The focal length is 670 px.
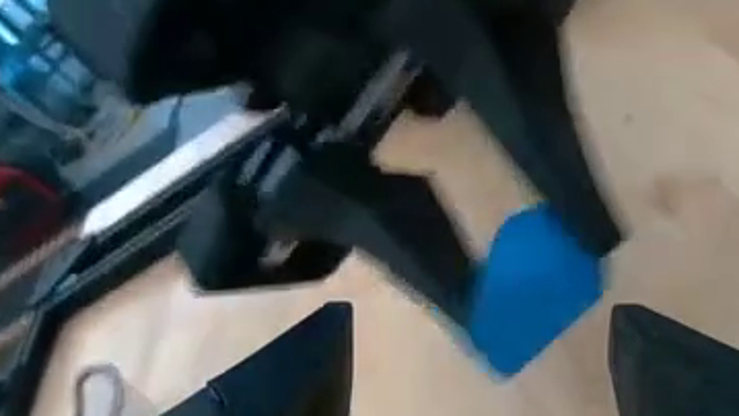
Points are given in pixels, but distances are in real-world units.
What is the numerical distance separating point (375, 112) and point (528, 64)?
0.164 feet

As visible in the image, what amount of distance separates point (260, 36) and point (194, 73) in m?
0.023

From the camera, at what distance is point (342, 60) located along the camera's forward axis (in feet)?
0.634

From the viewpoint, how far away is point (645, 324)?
93 millimetres

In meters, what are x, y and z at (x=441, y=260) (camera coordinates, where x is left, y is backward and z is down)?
(-0.020, -0.185, 0.015)

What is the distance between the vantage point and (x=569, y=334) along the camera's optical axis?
0.282 meters

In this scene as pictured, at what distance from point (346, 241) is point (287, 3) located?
0.224 feet

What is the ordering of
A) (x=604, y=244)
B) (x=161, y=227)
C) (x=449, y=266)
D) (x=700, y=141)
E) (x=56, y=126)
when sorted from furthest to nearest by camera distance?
(x=56, y=126)
(x=161, y=227)
(x=700, y=141)
(x=449, y=266)
(x=604, y=244)

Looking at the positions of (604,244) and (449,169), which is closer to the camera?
(604,244)

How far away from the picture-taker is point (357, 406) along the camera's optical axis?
330 millimetres

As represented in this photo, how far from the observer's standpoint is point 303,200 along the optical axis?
7.67 inches

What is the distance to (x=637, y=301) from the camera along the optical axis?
0.272 metres

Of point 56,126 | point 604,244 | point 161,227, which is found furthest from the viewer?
point 56,126

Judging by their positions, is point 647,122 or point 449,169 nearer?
point 647,122

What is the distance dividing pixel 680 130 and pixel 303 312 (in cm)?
23.6

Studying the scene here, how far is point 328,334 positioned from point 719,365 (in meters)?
0.049

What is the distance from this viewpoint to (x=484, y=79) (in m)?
0.160

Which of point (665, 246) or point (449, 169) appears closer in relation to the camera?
point (665, 246)

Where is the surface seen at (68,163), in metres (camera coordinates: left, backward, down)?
(1.736, -4.040, -0.253)

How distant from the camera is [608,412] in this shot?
24.8cm

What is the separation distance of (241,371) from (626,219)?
0.860ft

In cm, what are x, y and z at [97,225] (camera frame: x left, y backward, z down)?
(25.9, -66.5, 1.8)

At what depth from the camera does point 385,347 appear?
0.346 meters
